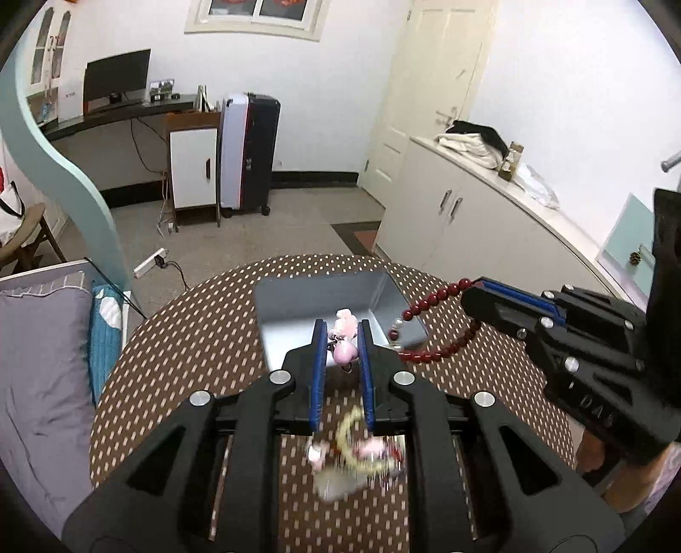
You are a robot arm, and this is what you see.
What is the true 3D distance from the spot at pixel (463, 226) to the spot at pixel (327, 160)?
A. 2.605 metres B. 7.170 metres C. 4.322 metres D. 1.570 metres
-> D
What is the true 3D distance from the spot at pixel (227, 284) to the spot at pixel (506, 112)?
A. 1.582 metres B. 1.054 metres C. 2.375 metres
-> A
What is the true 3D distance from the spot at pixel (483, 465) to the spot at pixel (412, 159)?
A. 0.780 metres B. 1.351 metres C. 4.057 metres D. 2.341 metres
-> B
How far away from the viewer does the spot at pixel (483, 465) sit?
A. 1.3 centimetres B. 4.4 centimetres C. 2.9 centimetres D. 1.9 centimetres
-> B
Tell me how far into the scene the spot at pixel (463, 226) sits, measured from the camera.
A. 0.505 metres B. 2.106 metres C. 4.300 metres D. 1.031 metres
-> D
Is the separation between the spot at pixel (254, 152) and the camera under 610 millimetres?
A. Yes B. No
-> B
